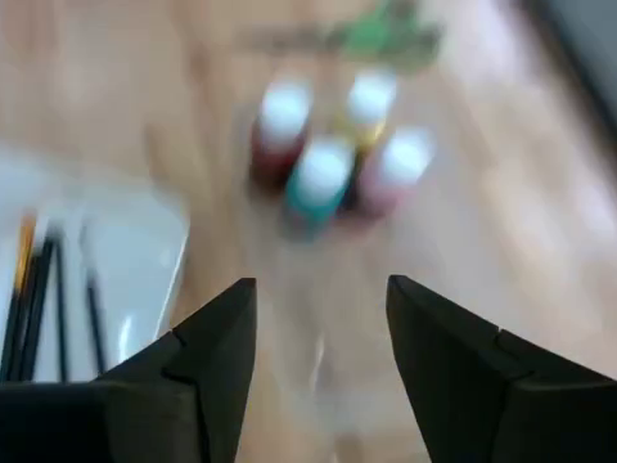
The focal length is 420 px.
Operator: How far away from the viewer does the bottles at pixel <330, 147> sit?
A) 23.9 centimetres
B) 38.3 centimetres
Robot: A)
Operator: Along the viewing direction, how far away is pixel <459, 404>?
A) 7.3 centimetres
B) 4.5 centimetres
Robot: A)
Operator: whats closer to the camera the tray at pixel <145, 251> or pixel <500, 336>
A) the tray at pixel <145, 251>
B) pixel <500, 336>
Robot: B)
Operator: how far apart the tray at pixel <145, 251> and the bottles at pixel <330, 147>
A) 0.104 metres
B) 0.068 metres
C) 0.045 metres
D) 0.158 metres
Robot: D)
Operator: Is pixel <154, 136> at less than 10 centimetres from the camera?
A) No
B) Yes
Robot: A)
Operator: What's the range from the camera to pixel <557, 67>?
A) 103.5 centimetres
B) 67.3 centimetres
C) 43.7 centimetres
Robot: C)
